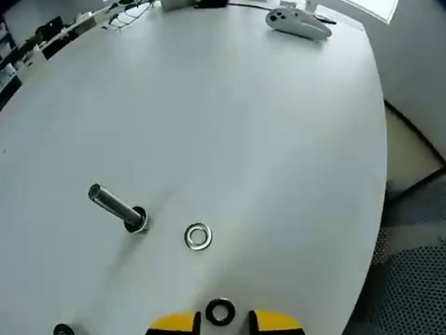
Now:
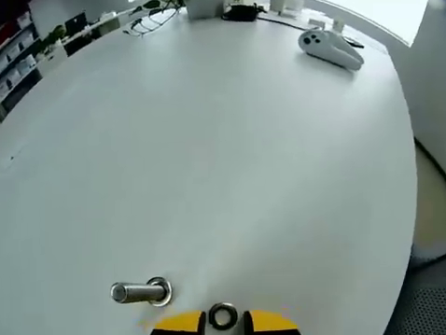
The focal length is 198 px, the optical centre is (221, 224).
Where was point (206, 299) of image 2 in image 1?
[182, 223]
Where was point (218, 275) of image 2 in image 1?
[192, 201]
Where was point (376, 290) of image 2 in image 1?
[353, 214]
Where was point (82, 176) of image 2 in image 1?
[72, 146]
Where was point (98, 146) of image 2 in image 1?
[86, 121]
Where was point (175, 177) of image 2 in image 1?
[153, 131]
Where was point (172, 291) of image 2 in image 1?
[150, 219]
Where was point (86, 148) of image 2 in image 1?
[75, 124]
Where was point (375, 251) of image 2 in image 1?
[345, 178]
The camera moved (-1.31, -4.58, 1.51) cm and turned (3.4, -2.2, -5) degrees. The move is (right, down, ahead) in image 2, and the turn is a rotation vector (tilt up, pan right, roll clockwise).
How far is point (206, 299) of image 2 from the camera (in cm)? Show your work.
Match in image 1: (182, 223)
Lens distortion: small
With the camera's turn undone = (182, 223) rotated by (-3.4, 2.2, 5) degrees = (190, 232)
Disparity in y = 232 - 299 = -67 px
Pixels from centre = 232 - 224 = 8 px
Depth = (focal length * move down - pixels from centre * move ahead) / disparity = (198 * (-4.58) - 8 * 1.51) / (-67) = (-906.84 - 12.08) / (-67) = -918.92 / (-67) = 13.7 cm
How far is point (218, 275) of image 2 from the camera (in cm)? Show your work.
Match in image 1: (192, 201)
Lens distortion: small
With the camera's turn undone = (192, 201) rotated by (-3.4, 2.2, 5) degrees = (201, 211)
Disparity in y = 211 - 275 = -64 px
Pixels from centre = 211 - 224 = -13 px
Depth = (focal length * move down - pixels from centre * move ahead) / disparity = (198 * (-4.58) - (-13) * 1.51) / (-64) = (-906.84 - (-19.63)) / (-64) = -887.21 / (-64) = 13.9 cm
